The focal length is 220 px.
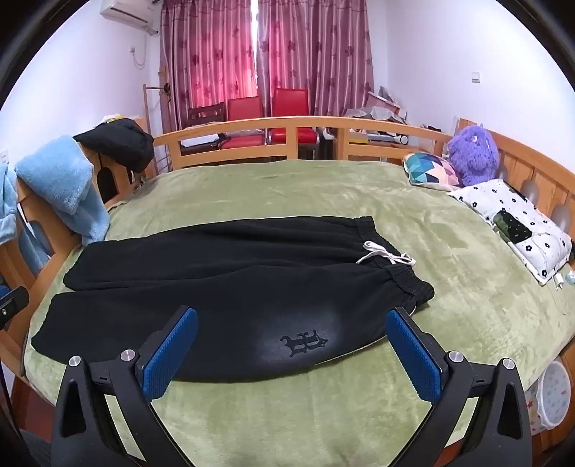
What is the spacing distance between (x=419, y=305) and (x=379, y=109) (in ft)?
6.520

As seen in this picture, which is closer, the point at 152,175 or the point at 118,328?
the point at 118,328

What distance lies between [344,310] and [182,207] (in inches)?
27.64

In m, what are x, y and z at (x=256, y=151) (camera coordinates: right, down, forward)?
(-0.189, -0.493, 1.085)

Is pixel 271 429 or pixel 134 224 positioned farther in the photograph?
pixel 134 224

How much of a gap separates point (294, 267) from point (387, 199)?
1.733 ft

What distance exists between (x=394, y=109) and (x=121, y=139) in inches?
86.93

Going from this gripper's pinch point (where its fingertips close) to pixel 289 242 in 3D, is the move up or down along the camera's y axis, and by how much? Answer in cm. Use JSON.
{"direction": "up", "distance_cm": 4.3}

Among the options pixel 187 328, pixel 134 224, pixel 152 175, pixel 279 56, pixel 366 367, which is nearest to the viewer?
pixel 187 328

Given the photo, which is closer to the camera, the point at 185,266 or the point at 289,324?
the point at 289,324

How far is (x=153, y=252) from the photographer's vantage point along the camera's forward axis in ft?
1.716

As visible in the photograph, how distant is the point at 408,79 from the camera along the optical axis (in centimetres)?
149.0

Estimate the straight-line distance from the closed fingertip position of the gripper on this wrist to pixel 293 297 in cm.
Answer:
27.4

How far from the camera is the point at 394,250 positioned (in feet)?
1.633

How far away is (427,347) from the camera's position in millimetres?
70

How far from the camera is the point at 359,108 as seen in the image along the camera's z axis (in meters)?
2.101

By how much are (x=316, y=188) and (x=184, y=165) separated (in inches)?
30.70

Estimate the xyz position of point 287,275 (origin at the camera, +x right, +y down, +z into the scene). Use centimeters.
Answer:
(-0.9, 5.9, 42.6)

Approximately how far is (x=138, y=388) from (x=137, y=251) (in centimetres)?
62.2

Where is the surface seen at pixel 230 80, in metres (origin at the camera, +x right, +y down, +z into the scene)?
(-0.648, -1.746, 1.807)

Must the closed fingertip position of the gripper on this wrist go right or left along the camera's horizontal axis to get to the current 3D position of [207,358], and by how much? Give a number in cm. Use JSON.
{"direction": "left", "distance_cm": 13.5}

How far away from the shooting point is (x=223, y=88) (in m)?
1.851

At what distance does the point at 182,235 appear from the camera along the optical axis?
1.890 feet

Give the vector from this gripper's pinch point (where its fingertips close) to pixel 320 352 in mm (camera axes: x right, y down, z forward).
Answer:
(42, 126, 180)

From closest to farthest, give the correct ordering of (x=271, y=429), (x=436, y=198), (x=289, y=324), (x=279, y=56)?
1. (x=271, y=429)
2. (x=289, y=324)
3. (x=436, y=198)
4. (x=279, y=56)

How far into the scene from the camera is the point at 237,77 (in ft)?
5.888

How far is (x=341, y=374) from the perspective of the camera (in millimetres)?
292
